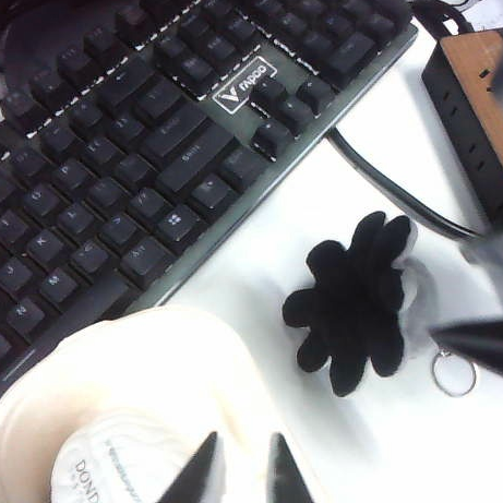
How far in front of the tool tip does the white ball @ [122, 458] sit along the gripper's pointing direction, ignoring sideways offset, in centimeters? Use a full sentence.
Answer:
Measured along the approach axis, the fingertips are short of the white ball @ [122, 458] by 6.7 cm.
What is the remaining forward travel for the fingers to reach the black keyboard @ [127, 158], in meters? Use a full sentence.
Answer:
Counting only the direction the gripper points, the black keyboard @ [127, 158] is ahead of the jaw tips by 0.182 m.
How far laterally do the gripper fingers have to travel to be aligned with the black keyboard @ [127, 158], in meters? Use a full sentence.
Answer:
Seen from the wrist camera, the black keyboard @ [127, 158] is offset from the fingertips by 0.080 m left.
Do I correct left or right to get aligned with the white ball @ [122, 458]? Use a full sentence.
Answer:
Relative to my fingers, the white ball @ [122, 458] is on my left.
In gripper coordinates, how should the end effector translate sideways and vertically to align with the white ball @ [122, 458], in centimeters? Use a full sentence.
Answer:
To line the gripper up with the white ball @ [122, 458] in its own frame, it should move 6.0 cm left and 9.3 cm down.
